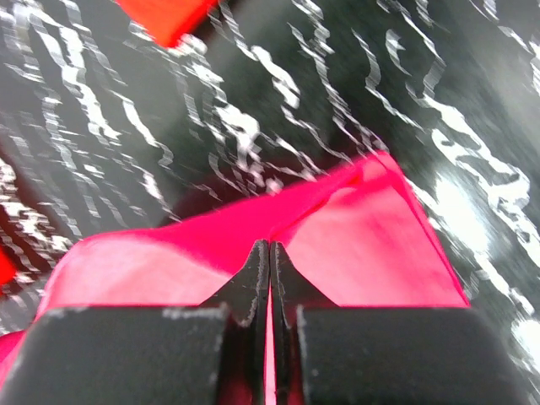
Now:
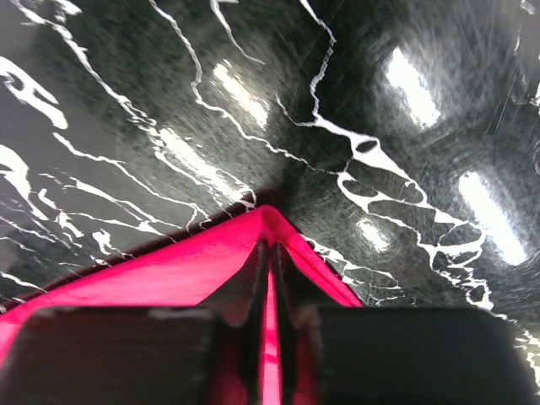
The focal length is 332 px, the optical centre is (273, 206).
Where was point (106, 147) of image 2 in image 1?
[309, 116]
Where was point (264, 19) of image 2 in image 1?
[409, 52]
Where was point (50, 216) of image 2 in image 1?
[247, 166]
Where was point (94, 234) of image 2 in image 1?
[269, 182]
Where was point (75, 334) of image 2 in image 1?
on the gripper
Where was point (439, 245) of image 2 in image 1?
[494, 186]
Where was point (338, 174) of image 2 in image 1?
[434, 132]
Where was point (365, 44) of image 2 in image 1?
[453, 62]
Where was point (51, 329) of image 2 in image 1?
on the gripper
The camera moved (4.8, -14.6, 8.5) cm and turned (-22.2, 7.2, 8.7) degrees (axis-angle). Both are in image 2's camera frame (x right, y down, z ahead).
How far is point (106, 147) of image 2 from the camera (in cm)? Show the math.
Match in image 1: (309, 116)
Lens distortion: small
Without the rotation = (309, 116) rotated by (22.2, -7.2, -8.7) degrees = (242, -49)
Disparity in y = -49 − 147 = -196 px
Pixels from centre = -49 − 206 = -255 px
Depth = (focal length × move down − pixels from centre × move ahead) / disparity = (332 × (-14.6) − (-255) × 8.5) / (-196) = (-4847.2 − (-2167.5)) / (-196) = -2679.7 / (-196) = 13.7 cm
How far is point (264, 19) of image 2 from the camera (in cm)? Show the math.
Match in image 1: (409, 52)
Lens distortion: small
Without the rotation = (409, 52) rotated by (22.2, -7.2, -8.7) degrees = (356, -161)
Disparity in y = -161 − 19 = -180 px
Pixels from centre = -161 − 206 = -367 px
Depth = (focal length × move down − pixels from centre × move ahead) / disparity = (332 × (-14.6) − (-367) × 8.5) / (-180) = (-4847.2 − (-3119.5)) / (-180) = -1727.7 / (-180) = 9.6 cm
